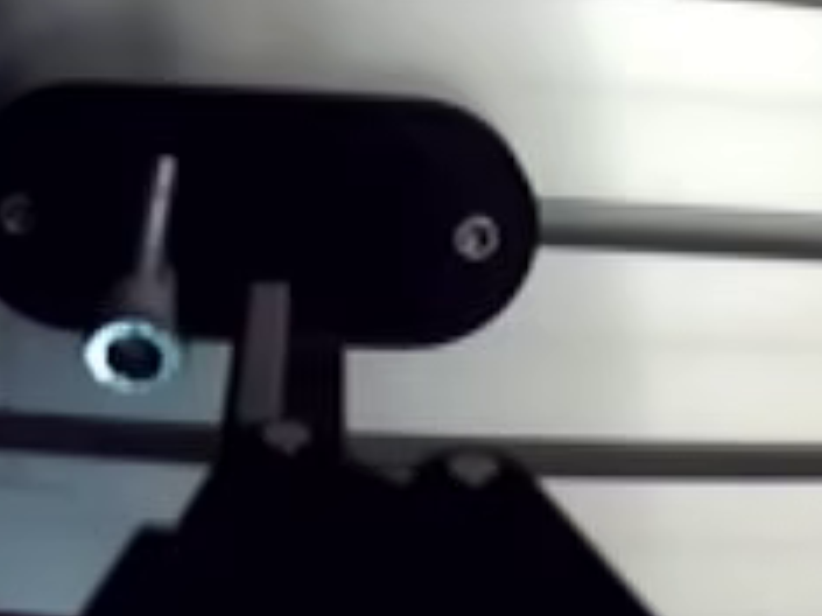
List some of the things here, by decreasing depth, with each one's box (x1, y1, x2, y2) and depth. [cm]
metal bolt: [451, 214, 500, 262]; 23.7 cm
metal bolt: [80, 154, 185, 396]; 19.9 cm

